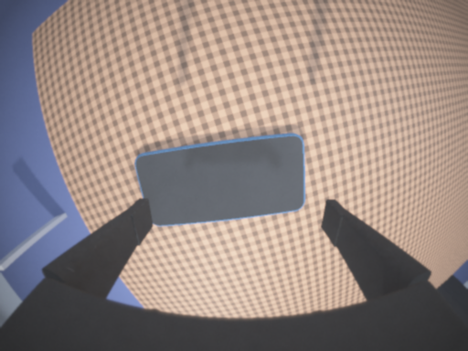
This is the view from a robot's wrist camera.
The sideways correction needed to align the end effector with the spot at pixel (432, 177) is 11 in right.
The sideways correction needed to align the end effector with the spot at pixel (406, 168) is 8 in right.
In the photo, the phone at (224, 179) is found to the left of the gripper.
To face the spot at pixel (249, 84) head-on, the hand should translate 0 in right and 3 in up.
The phone at (224, 179) lies ahead of the gripper tips, along the gripper axis, by 3 in.
